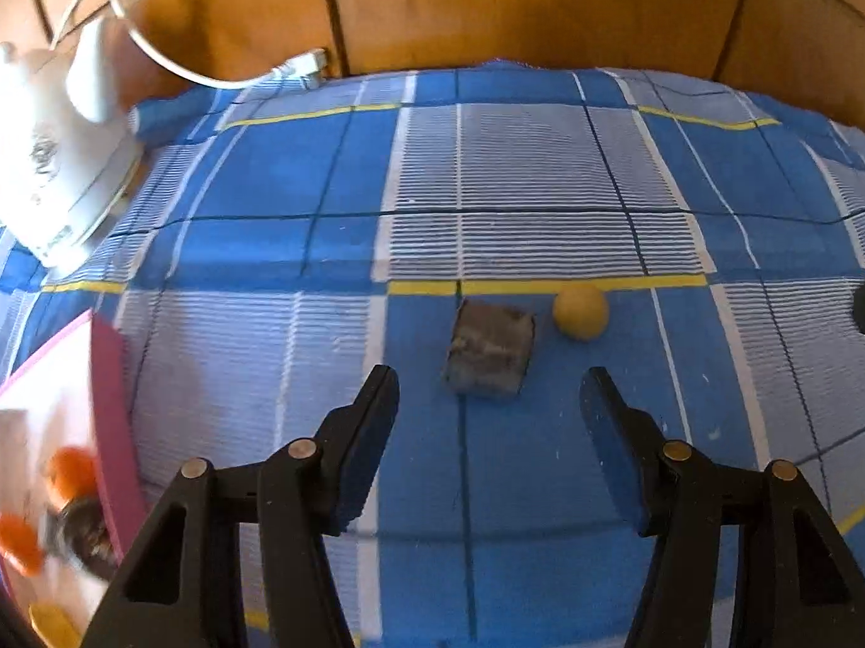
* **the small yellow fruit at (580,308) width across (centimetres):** 2.5
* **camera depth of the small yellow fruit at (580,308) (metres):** 0.157
